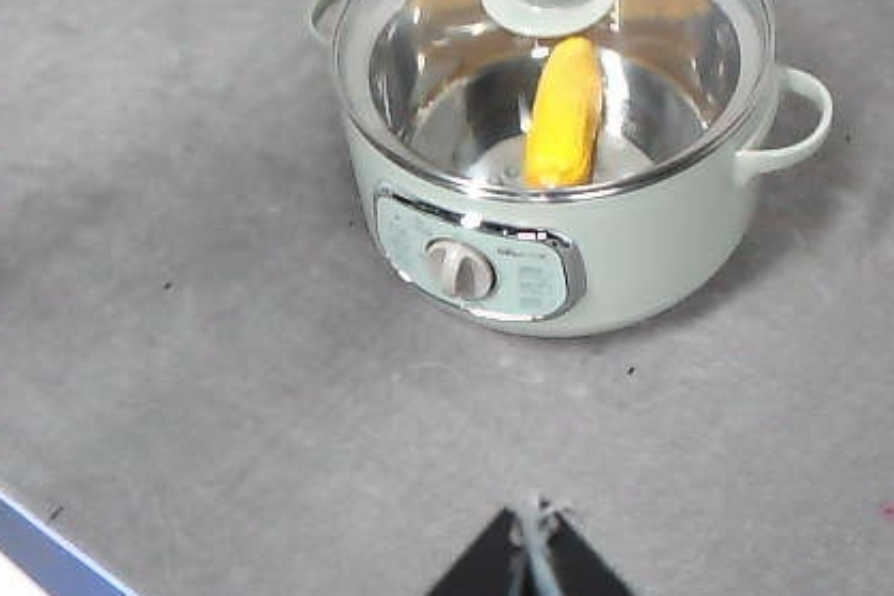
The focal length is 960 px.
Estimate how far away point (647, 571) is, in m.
0.498
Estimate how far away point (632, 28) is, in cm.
58.8
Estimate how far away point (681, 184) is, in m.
0.478
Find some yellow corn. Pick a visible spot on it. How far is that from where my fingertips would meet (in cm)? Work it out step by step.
Where the fingertips would meet: pixel (537, 531), depth ~ 13.4 cm
Yellow corn: pixel (564, 116), depth ~ 54.5 cm
Ahead = object depth - fingertip depth = 54.5 - 13.4 = 41.1 cm
Right of the fingertips ~ 1.5 cm
Down from the fingertips ~ -15.6 cm
Distance = sqrt(ahead**2 + right**2 + down**2) = sqrt(41.1**2 + 1.5**2 + (-15.6)**2) = 44.0 cm
